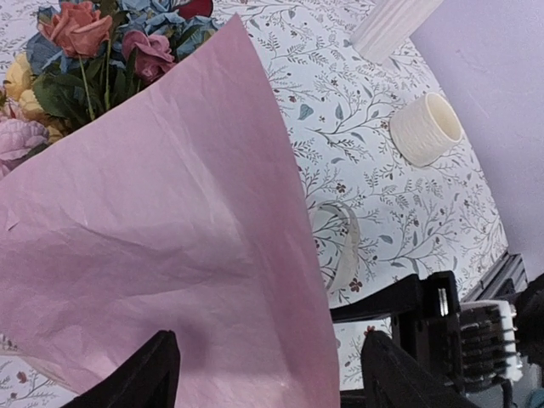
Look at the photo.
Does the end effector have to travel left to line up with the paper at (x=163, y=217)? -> yes
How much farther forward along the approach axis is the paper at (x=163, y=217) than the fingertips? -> roughly 0.037 meters
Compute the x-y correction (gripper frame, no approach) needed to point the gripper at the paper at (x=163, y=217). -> left 0.044 meters and up 0.032 meters
